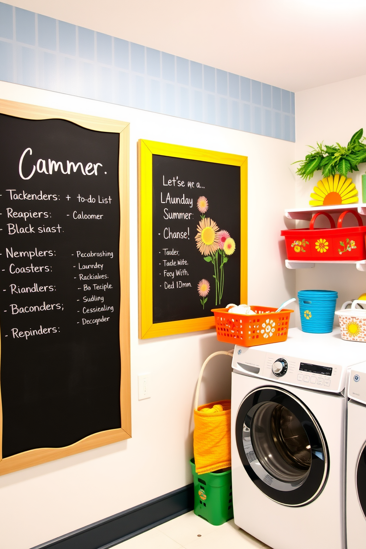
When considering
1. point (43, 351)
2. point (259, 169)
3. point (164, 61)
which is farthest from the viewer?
point (259, 169)

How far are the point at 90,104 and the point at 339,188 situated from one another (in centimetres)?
156

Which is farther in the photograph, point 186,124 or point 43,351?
point 186,124

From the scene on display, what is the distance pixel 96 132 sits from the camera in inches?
82.4

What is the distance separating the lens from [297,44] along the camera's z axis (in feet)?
7.34

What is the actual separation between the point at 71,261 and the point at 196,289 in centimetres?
76

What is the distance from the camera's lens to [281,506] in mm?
2070

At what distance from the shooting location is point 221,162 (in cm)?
258

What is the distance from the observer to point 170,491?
2.46m

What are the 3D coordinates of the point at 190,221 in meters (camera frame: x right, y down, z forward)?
(0.04, -0.29, 2.46)

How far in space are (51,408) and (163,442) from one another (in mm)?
712

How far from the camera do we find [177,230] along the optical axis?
241 centimetres

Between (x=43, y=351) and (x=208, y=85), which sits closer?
(x=43, y=351)

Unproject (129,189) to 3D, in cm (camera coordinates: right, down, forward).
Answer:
(-27, -43, 222)

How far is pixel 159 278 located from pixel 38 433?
0.93 meters

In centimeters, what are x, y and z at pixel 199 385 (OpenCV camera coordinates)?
(9, 62, 247)

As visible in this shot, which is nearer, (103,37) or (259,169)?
(103,37)

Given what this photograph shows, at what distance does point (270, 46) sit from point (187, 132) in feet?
1.94

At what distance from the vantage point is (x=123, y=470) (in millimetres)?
2262

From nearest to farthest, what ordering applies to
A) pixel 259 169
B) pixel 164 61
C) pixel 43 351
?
pixel 43 351, pixel 164 61, pixel 259 169

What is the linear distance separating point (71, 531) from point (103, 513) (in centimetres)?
17

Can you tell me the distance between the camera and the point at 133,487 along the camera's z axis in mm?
2305

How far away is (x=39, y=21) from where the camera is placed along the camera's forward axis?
191 centimetres
